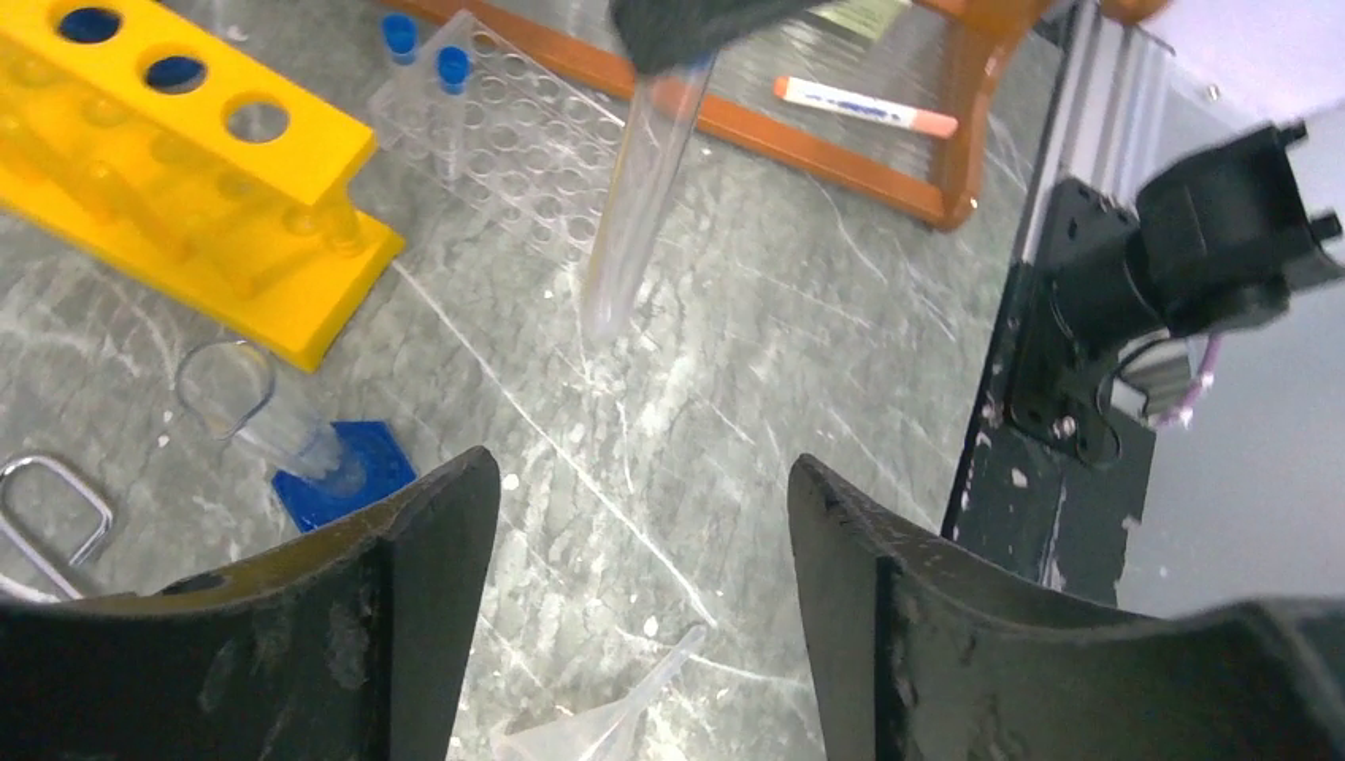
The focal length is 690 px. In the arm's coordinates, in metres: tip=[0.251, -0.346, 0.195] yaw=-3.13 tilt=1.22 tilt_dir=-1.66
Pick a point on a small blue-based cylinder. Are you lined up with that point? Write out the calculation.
Small blue-based cylinder: pixel (302, 452)
Where the gripper would land if lowered straight down: (550, 542)
Offset right in the picture ~ -0.084 m
Offset up in the picture ~ 0.011 m
Picture right, in the arm's axes = (cos(yaw), sin(yaw)) = (cos(-3.13), sin(-3.13)) = (-1.000, -0.012)
Picture up, in the arm's axes = (-sin(yaw), cos(yaw)) = (0.012, -1.000)
Move = offset right * picture right + offset up * picture up = -0.084 * (-1.000, -0.012) + 0.011 * (0.012, -1.000) = (0.084, -0.010) m
Goal = tip + move = (0.251, -0.346) + (0.084, -0.010) = (0.335, -0.356) m
Distance to move = sqrt(0.084**2 + (-0.010)**2) = 0.085 m
Lined up (within 0.02 m)? 0.085 >= 0.02, so no
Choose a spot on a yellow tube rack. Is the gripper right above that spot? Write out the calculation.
Yellow tube rack: pixel (175, 175)
Where the gripper would land if lowered straight down: (550, 542)
Offset right in the picture ~ -0.179 m
Offset up in the picture ~ 0.150 m
Picture right, in the arm's axes = (cos(yaw), sin(yaw)) = (cos(-3.13), sin(-3.13)) = (-1.000, -0.012)
Picture up, in the arm's axes = (-sin(yaw), cos(yaw)) = (0.012, -1.000)
Move = offset right * picture right + offset up * picture up = -0.179 * (-1.000, -0.012) + 0.150 * (0.012, -1.000) = (0.181, -0.148) m
Goal = tip + move = (0.251, -0.346) + (0.181, -0.148) = (0.432, -0.494) m
Distance to move = sqrt(0.181**2 + (-0.148)**2) = 0.234 m
Lined up (within 0.02 m)? 0.234 >= 0.02, so no
